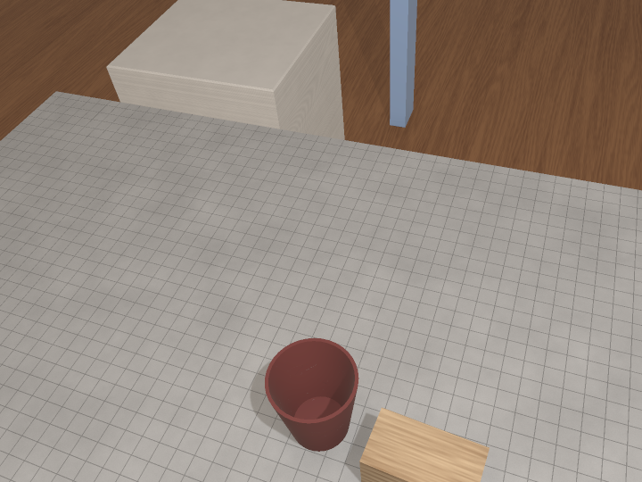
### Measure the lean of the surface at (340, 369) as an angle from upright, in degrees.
8

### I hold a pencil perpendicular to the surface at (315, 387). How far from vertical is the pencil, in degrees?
82

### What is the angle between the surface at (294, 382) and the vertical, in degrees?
8

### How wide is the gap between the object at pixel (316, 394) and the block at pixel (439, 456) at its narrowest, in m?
0.021

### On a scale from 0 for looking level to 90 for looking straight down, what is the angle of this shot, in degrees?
48

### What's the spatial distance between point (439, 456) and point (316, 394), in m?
0.132

